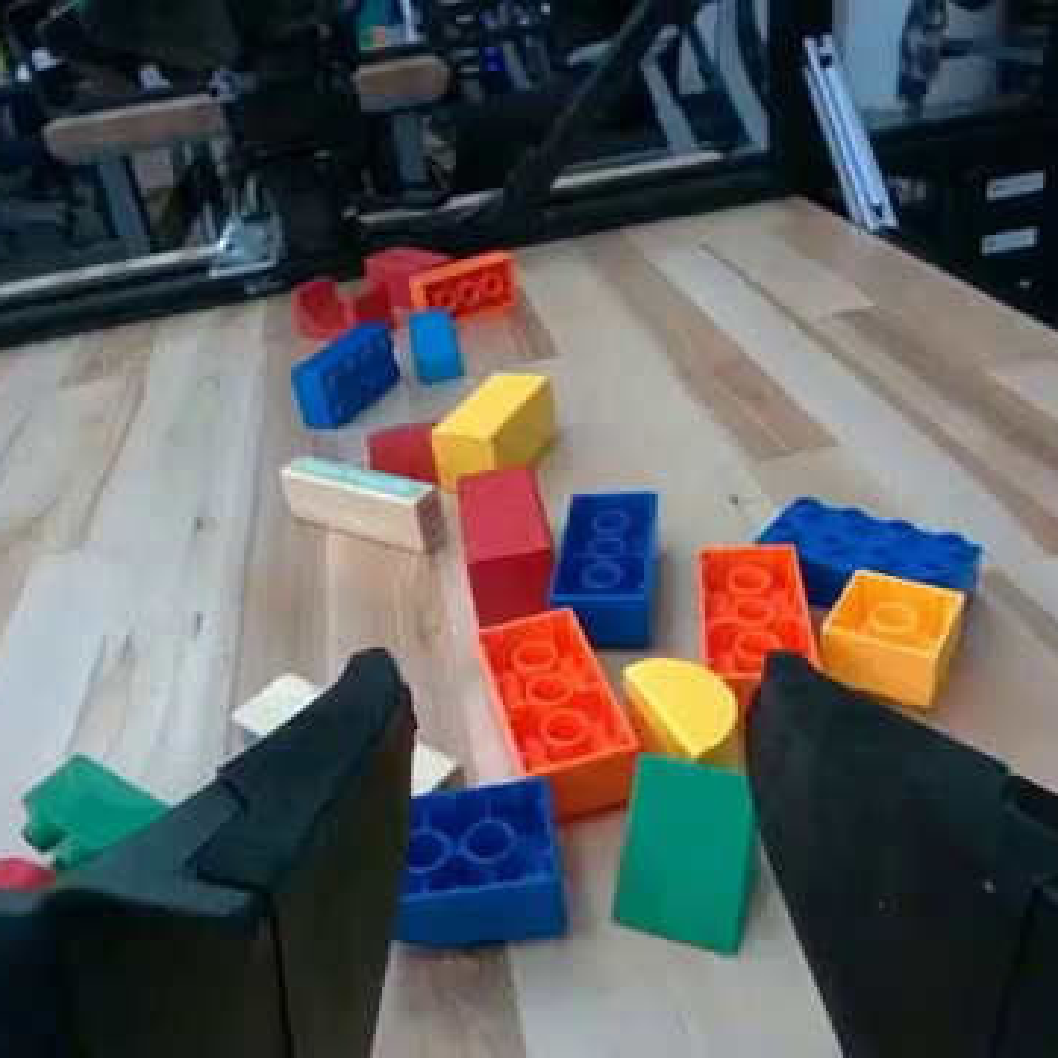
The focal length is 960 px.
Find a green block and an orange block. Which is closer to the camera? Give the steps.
Green block: at (686, 880), depth ≈ 20.7 cm
Orange block: at (553, 703), depth ≈ 23.7 cm
Depths: 20.7 < 23.7
Answer: green block
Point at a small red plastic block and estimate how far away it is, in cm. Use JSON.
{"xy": [404, 442], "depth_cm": 35.9}
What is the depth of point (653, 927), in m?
0.203
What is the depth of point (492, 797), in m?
0.216
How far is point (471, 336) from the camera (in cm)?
45.5
